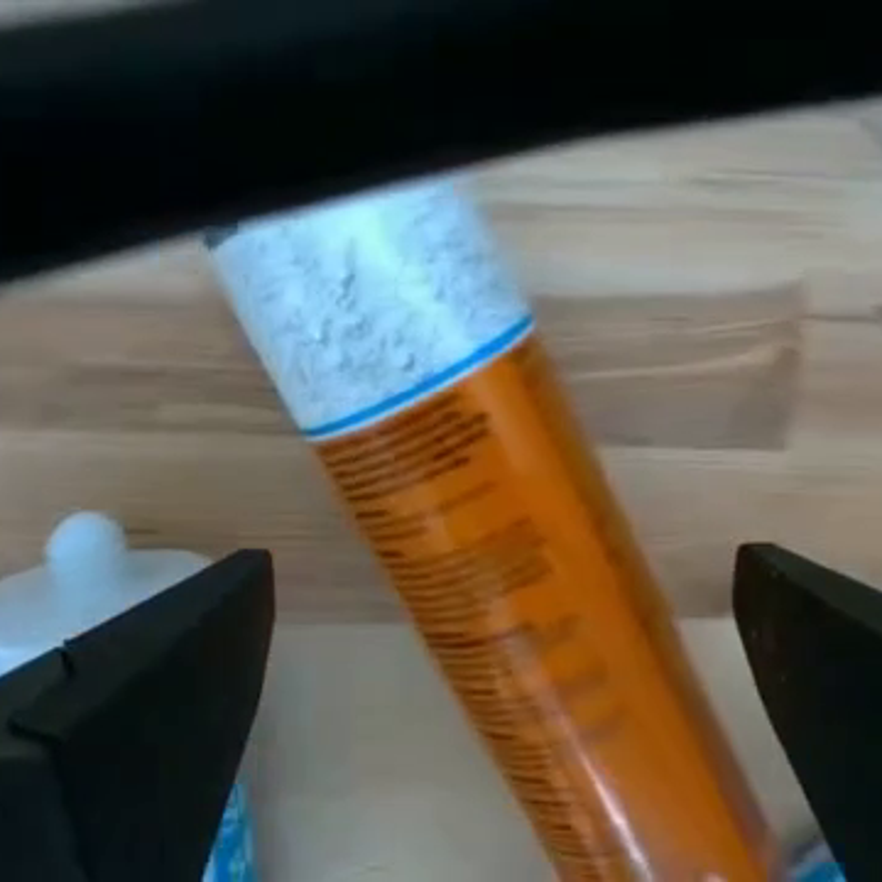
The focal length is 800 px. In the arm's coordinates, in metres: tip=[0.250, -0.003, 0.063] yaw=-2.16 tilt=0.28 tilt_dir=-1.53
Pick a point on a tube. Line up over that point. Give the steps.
Tube: at (496, 550)
Spot straight below the gripper: (459, 527)
Offset right in the image ≈ 0.007 m
Offset up in the image ≈ -0.005 m
Image right, in the arm's axes = (cos(yaw), sin(yaw)) = (cos(-2.16), sin(-2.16)) = (-0.556, -0.831)
Image up, in the arm's axes = (-sin(yaw), cos(yaw)) = (0.831, -0.556)
Move = offset right × image right + offset up × image up = 0.007 × (-0.556, -0.831) + (-0.005) × (0.831, -0.556) = (-0.008, -0.003) m
New position = tip + move = (0.250, -0.003) + (-0.008, -0.003) = (0.242, -0.006) m
Length of the move = √((-0.008)² + (-0.003)²) = 0.009 m
Lined up before the move (within 0.02 m)? 0.009 < 0.02, so yes
